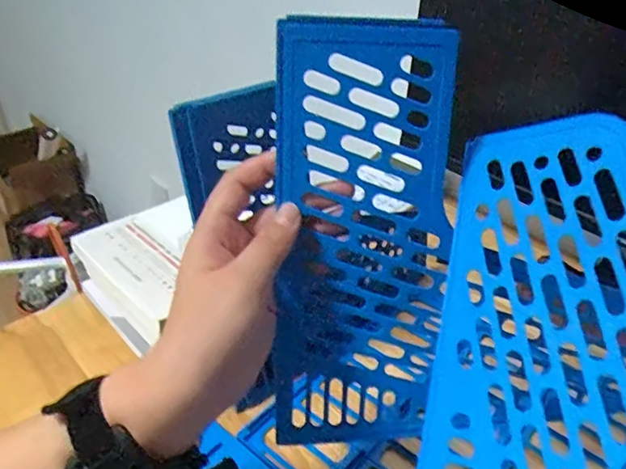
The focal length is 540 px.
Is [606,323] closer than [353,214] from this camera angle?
Yes

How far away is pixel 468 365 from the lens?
26.4cm

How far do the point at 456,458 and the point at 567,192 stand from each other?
0.451 ft

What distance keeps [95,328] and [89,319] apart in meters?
0.015

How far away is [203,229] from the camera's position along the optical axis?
0.930 ft

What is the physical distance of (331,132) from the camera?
28.2 centimetres

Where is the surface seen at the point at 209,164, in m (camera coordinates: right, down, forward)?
(-0.070, -0.047, 0.363)

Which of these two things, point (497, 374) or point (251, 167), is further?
point (251, 167)

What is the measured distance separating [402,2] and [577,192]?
0.386 m

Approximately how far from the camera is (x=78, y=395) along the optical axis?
0.271 metres

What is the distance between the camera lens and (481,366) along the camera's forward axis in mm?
260

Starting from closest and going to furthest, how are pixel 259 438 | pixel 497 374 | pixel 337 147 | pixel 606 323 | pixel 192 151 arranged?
1. pixel 606 323
2. pixel 497 374
3. pixel 337 147
4. pixel 192 151
5. pixel 259 438

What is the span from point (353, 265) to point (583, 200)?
12.2 centimetres

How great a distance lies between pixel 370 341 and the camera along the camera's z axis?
1.063ft

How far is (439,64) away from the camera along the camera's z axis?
0.906 feet

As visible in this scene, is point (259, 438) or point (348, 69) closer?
point (348, 69)

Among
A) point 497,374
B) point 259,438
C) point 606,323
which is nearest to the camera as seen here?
point 606,323

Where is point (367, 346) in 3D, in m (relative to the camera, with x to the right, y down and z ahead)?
(0.033, 0.068, 0.325)

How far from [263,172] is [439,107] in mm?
100

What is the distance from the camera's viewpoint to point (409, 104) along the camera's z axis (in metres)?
0.281

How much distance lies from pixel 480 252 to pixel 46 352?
438 millimetres

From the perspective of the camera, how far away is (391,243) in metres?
0.308

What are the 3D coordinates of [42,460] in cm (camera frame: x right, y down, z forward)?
(-13.6, 11.4, 27.1)
